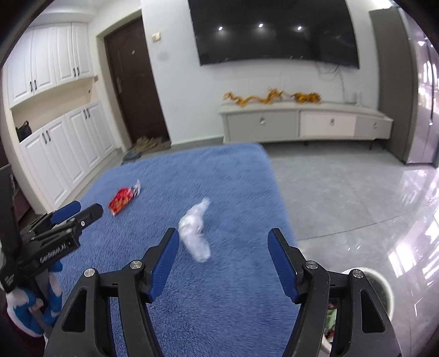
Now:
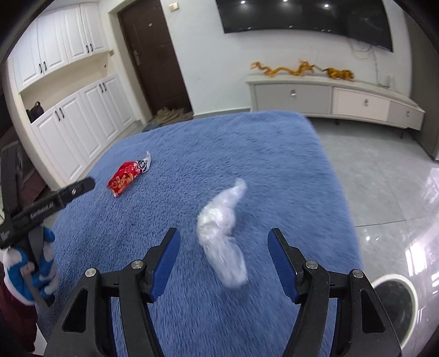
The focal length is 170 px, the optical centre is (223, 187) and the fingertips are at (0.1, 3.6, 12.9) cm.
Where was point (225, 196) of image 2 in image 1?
[196, 208]
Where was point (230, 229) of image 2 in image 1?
[200, 230]
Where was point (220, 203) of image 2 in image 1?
[192, 213]
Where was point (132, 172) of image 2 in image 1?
[127, 196]
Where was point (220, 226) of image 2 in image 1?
[193, 227]
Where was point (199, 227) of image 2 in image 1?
[179, 228]
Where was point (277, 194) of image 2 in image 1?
[233, 207]
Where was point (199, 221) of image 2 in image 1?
[179, 225]
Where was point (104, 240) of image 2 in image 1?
[107, 247]
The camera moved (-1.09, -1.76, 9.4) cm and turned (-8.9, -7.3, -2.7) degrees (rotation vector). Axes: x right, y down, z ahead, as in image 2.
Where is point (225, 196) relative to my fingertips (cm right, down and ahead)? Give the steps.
Match in image 1: (196, 208)
Lens distortion: small
Without the rotation = (196, 208) rotated by (8.9, 7.3, 2.7) degrees = (218, 181)
Shift in y = 181 - 196 = -15 px
Pixels from centre = 181 - 187 = -6 px
Depth = (focal length × move down - pixels from centre × move ahead) / shift = (170 × (-1.76) - (-6) × 9.4) / (-15) = (-299.2 - (-56.4)) / (-15) = -242.8 / (-15) = 16.2 cm
Right of the camera = (x - centre x) × depth / focal length = (225 - 223) × 16.2 / 170 = 0.2 cm
Down from the camera = (y - centre y) × depth / focal length = (196 - 187) × 16.2 / 170 = 0.9 cm
Offset = (right, down, depth) - fingertips = (0.2, 0.9, 16.2) - (0.1, 3.6, 12.9) = (0.1, -2.7, 3.3) cm
If I closed now, would that point be between the fingertips? no
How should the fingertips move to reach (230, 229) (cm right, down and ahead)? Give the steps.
Match in image 1: (200, 230)
Lens distortion: small
Without the rotation = (200, 230) rotated by (8.9, 7.3, 2.7) degrees = (221, 202)
Shift in y = 202 - 229 = -27 px
Pixels from centre = 202 - 187 = 15 px
Depth = (focal length × move down - pixels from centre × move ahead) / shift = (170 × (-1.76) - 15 × 9.4) / (-27) = (-299.2 - 141) / (-27) = -440.2 / (-27) = 16.3 cm
Right of the camera = (x - centre x) × depth / focal length = (230 - 223) × 16.3 / 170 = 0.7 cm
Down from the camera = (y - centre y) × depth / focal length = (229 - 187) × 16.3 / 170 = 4.0 cm
Offset = (right, down, depth) - fingertips = (0.7, 4.0, 16.3) - (0.1, 3.6, 12.9) = (0.6, 0.4, 3.4) cm
If I closed now, would that point be between the fingertips? no
